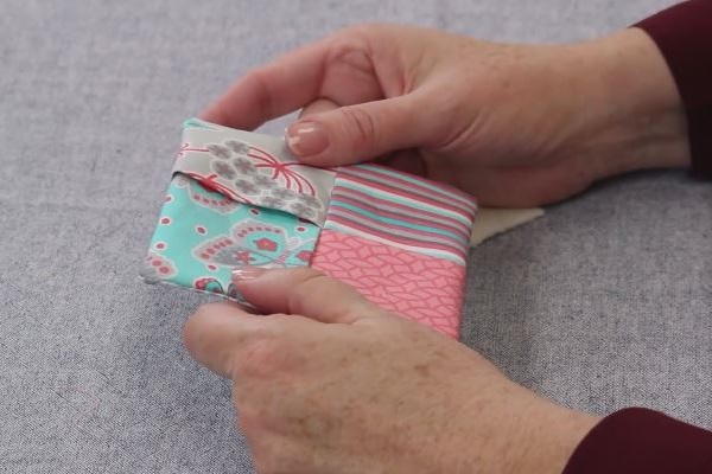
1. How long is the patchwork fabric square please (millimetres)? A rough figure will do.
105
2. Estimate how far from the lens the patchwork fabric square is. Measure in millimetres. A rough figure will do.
461
